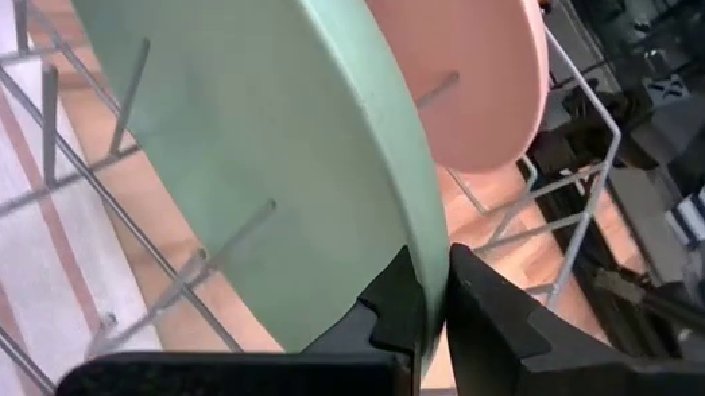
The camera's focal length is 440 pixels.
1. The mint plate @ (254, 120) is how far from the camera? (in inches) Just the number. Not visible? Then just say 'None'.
5.8
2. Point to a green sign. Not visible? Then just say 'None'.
None
